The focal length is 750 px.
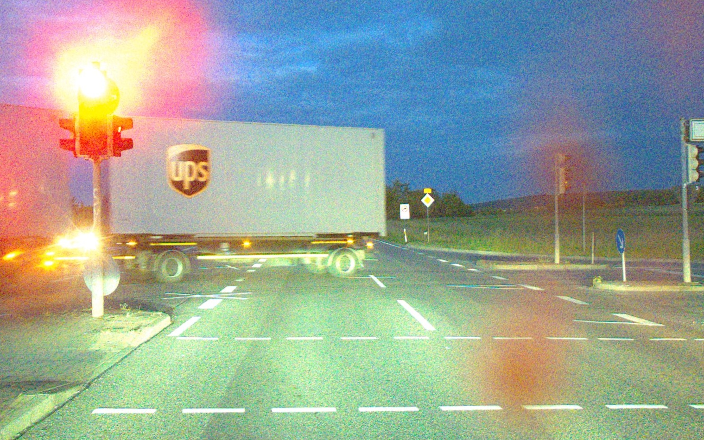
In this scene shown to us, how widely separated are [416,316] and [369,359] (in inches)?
149

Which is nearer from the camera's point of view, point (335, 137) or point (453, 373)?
point (453, 373)

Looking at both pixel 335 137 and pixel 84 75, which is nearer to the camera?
pixel 84 75

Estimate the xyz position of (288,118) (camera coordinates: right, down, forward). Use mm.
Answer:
(-1680, -2548, 19652)

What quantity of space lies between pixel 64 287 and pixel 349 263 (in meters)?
7.47

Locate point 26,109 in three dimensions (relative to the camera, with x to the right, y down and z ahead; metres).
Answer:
(-7.19, -2.33, 16.29)

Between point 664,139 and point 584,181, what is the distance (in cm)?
1523

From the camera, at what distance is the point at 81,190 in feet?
56.9

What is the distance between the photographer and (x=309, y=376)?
24.6ft

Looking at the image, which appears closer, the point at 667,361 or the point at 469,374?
the point at 469,374

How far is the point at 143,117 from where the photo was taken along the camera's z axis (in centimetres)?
1833

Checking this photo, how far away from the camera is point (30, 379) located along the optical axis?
6950mm

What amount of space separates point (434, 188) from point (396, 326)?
35633mm

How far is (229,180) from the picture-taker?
19.1m

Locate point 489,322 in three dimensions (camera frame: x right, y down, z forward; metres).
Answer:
(2.10, 1.48, 11.52)

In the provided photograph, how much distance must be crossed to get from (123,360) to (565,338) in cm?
573

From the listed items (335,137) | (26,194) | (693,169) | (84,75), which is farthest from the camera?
(335,137)

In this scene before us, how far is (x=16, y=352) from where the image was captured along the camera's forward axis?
8.45 m

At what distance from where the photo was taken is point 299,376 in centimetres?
748

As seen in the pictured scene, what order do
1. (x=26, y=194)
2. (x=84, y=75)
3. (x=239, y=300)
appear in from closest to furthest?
(x=84, y=75) < (x=239, y=300) < (x=26, y=194)

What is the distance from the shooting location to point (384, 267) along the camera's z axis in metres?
25.2

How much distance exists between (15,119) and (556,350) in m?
12.6

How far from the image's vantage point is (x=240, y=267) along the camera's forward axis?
24462mm
